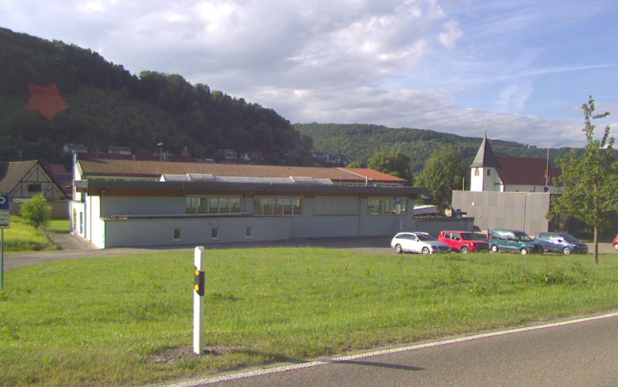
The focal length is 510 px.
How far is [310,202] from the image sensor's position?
4760cm

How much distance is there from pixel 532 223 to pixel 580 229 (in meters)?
6.61

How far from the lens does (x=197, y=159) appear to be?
6817 centimetres

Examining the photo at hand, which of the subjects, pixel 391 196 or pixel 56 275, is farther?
pixel 391 196

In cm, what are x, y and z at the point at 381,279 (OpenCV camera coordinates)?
(204, 235, 1462)

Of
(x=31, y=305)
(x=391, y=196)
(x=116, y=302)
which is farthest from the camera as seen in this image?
(x=391, y=196)

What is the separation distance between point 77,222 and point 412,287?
46.3 metres

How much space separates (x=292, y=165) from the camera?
2864 inches

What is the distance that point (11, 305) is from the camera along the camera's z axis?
9.67 m

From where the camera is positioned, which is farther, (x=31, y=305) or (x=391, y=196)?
(x=391, y=196)

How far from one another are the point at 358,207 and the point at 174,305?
1592 inches

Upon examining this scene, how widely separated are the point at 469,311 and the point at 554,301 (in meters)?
2.09

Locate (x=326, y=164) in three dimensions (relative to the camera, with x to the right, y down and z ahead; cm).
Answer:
(255, -413, 7735)

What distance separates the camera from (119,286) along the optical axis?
1339 cm

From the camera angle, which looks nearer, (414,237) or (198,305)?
(198,305)

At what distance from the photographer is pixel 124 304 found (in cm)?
1001

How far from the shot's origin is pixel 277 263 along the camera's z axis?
2015 centimetres

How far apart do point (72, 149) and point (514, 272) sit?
5775 centimetres

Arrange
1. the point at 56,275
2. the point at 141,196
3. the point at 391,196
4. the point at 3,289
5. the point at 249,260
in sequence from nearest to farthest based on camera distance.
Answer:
the point at 3,289 → the point at 56,275 → the point at 249,260 → the point at 141,196 → the point at 391,196

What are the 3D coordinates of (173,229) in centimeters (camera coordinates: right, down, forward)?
(-1061, 271, 3924)

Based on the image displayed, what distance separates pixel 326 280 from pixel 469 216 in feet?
155

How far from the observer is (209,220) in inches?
1600

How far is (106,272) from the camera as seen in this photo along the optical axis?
18.0 m
